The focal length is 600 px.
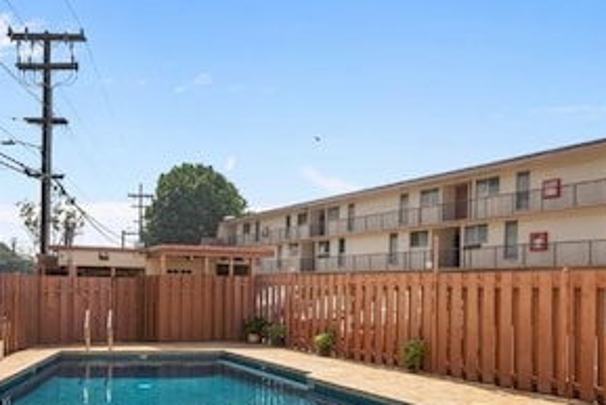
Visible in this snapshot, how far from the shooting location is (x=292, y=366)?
12527mm

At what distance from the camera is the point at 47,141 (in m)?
19.9

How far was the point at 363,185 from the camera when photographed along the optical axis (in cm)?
3629

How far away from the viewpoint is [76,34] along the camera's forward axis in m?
20.8

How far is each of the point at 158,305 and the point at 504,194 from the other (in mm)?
18641

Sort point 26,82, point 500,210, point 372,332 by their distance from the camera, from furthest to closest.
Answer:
point 500,210 → point 26,82 → point 372,332

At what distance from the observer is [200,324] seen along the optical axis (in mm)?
17567

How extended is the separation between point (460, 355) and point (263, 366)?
175 inches

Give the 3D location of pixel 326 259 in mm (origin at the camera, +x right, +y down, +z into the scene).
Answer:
(1200, 3694, 38269)

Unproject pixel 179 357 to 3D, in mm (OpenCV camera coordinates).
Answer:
(-3148, 3940, 14565)

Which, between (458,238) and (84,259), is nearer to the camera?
(84,259)

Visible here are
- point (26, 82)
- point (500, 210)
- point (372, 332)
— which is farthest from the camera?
point (500, 210)

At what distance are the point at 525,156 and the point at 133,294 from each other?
1886 centimetres

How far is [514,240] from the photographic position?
29.4 metres

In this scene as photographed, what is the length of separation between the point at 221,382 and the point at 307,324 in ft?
12.9

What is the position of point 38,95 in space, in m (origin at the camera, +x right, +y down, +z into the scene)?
(-9.42, -3.78, 20.66)

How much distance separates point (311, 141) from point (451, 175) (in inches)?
355

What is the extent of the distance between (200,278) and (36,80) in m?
9.77

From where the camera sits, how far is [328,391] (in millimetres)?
10404

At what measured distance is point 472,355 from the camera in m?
10.7

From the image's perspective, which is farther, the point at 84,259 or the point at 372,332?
the point at 84,259

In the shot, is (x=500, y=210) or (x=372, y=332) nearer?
(x=372, y=332)

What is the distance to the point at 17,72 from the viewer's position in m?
20.8
